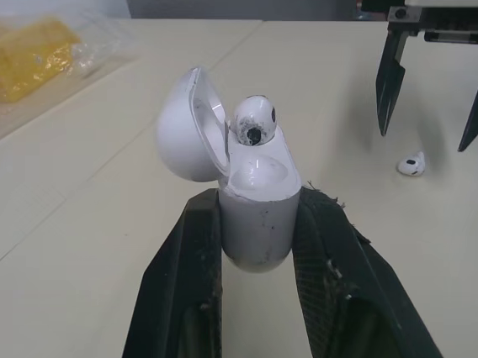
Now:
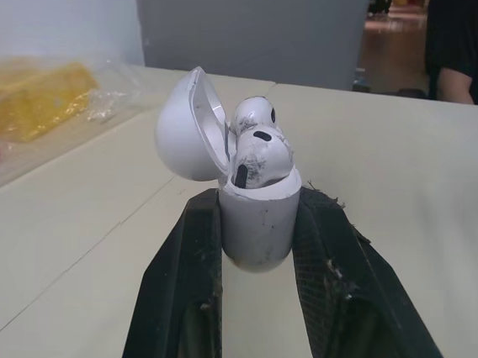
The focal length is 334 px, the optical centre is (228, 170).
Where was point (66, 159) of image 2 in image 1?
[50, 113]
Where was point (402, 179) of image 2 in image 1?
hidden
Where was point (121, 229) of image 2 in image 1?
[103, 172]
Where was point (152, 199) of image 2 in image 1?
[133, 143]
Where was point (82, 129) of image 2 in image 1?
[65, 84]
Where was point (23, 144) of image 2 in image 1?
[8, 103]
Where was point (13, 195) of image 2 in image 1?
[2, 150]
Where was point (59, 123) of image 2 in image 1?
[41, 80]
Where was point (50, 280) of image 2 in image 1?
[38, 220]
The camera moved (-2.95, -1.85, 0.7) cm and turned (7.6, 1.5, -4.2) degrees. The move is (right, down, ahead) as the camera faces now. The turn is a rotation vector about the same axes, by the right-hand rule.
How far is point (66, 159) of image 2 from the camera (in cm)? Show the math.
Match in image 1: (50, 113)
Lens distortion: small
Corrected for the turn = (50, 113) rotated by (-7.6, -1.5, 4.2) degrees = (45, 144)
Disparity in x = 45 − 66 = -21 px
Pixels from centre = 45 − 228 = -183 px
Depth = (focal length × move right − pixels from centre × move ahead) / disparity = (334 × (-2.95) − (-183) × 0.7) / (-21) = (-985.3 − (-128.1)) / (-21) = -857.2 / (-21) = 40.8 cm
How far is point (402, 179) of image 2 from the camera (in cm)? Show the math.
Match in image 1: hidden, so can't triangulate
Depth ≈ 33.8 cm
